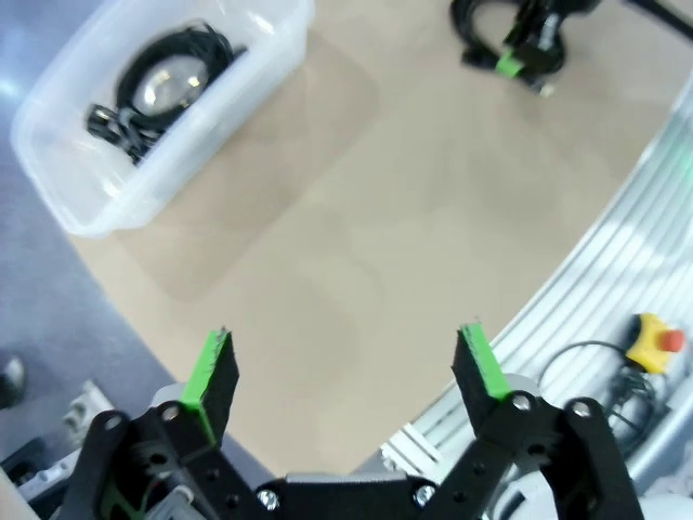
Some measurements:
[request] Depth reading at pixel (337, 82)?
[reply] 416 millimeters
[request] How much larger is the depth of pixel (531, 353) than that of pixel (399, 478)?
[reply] 475 millimeters
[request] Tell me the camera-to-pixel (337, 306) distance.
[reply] 418 millimeters
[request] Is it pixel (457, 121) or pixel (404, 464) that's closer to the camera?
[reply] Pixel (457, 121)
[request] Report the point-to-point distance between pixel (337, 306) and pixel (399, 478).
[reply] 341 millimeters
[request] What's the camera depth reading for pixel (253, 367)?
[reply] 422 millimeters
